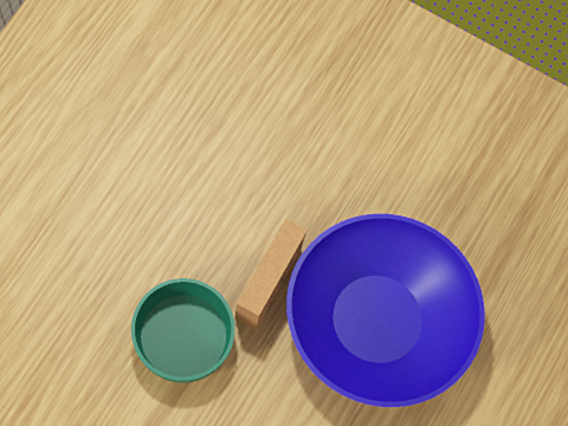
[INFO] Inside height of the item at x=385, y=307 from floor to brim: 1.8 inches
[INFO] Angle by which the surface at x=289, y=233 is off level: 0°
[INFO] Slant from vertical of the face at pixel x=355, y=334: 90°
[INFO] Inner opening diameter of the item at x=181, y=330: 3.5 inches
